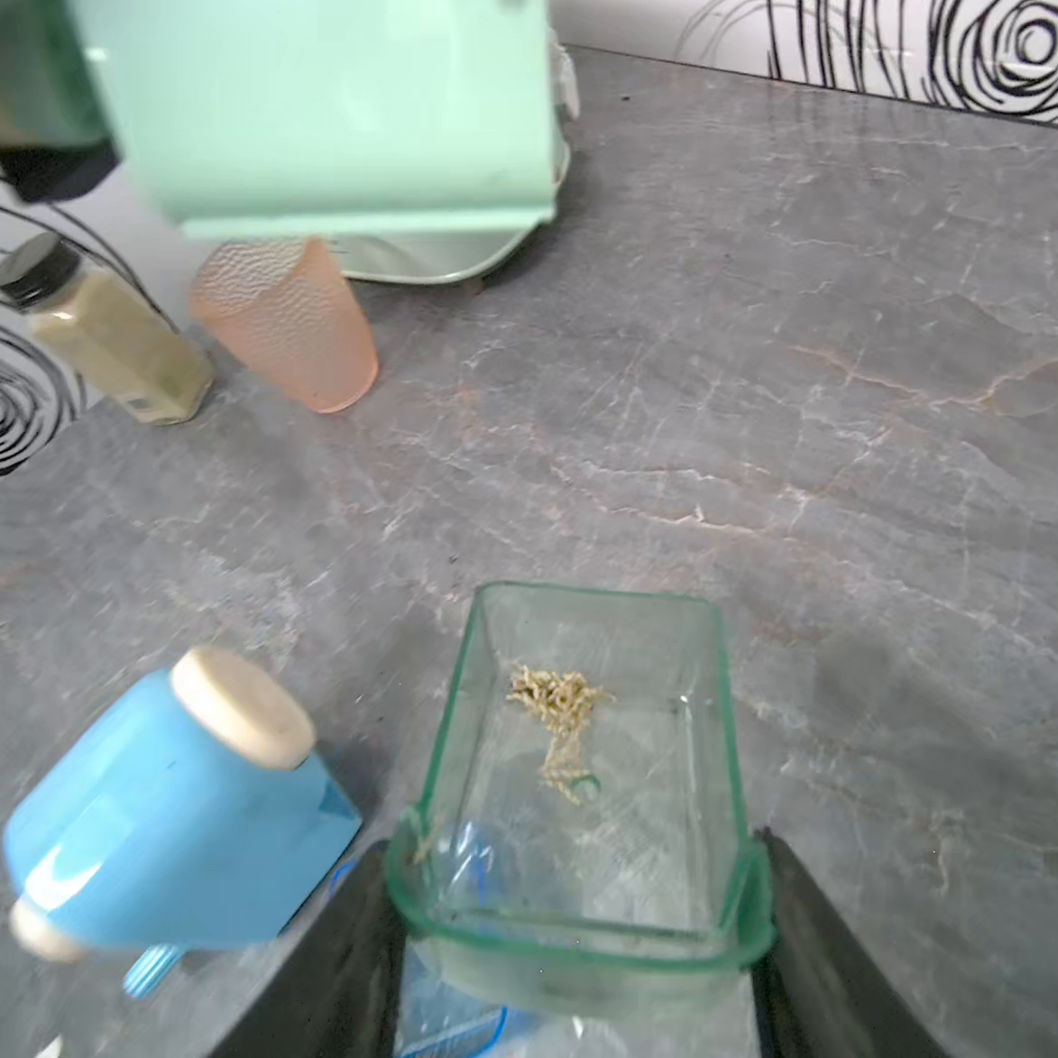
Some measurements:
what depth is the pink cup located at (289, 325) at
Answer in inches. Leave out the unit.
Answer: 11.8
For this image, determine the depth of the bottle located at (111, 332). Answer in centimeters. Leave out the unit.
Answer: 34.6
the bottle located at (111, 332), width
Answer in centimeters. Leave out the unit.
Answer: 5.7
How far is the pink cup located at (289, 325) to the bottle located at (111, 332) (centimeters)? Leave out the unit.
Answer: 13.3
